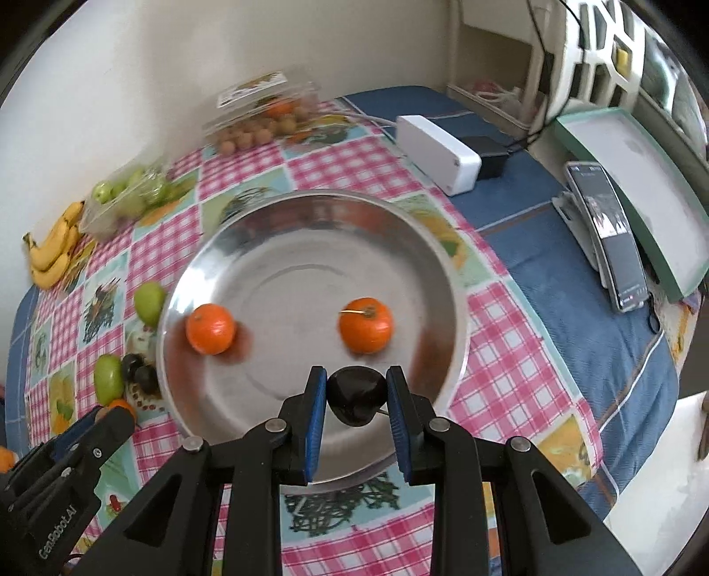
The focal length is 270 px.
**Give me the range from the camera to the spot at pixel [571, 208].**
231 mm

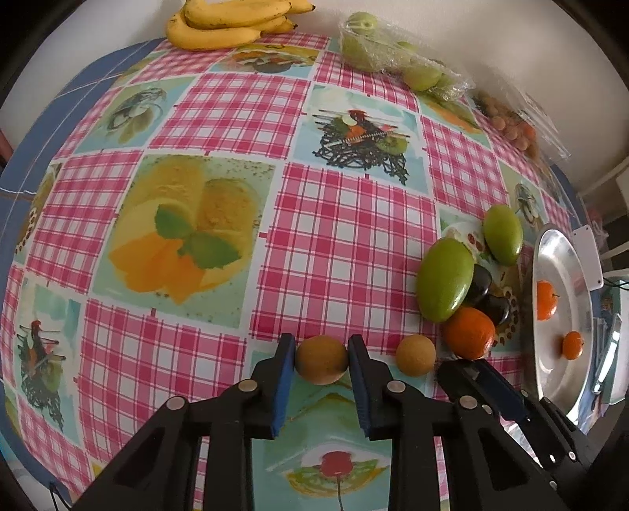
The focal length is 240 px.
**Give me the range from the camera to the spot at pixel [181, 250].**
132 mm

